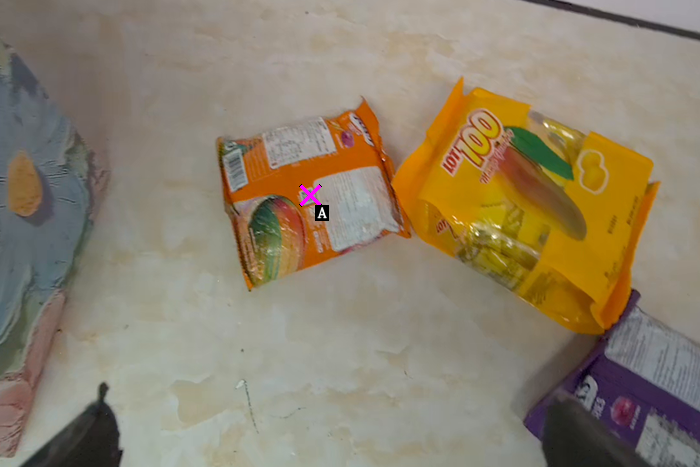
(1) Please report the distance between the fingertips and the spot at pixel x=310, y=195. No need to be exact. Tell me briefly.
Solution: 264 mm away.
